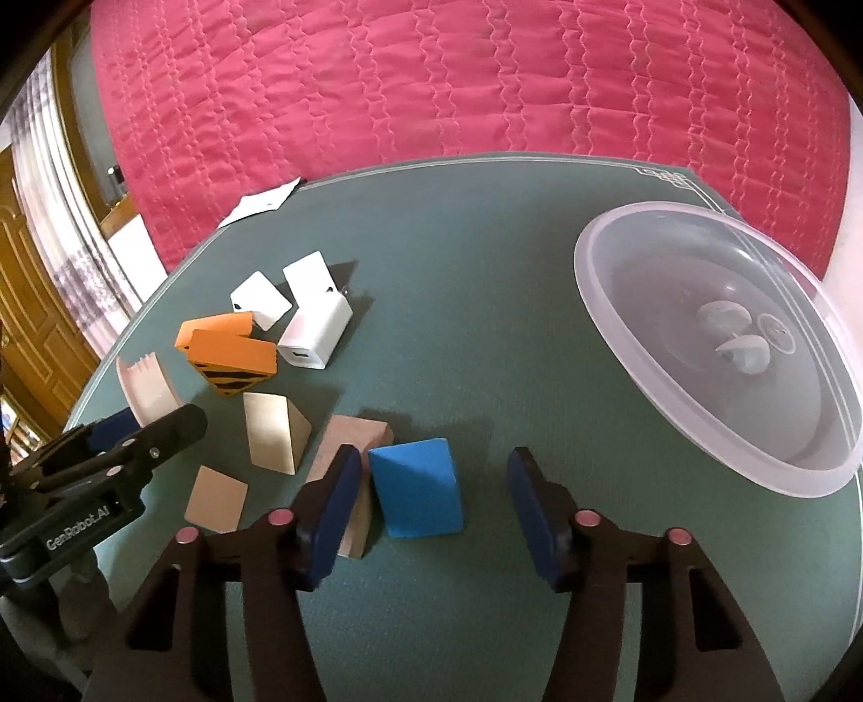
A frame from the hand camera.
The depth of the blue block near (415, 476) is 11 centimeters.
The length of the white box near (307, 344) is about 5 centimeters.
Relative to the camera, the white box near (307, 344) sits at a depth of 17 centimeters.
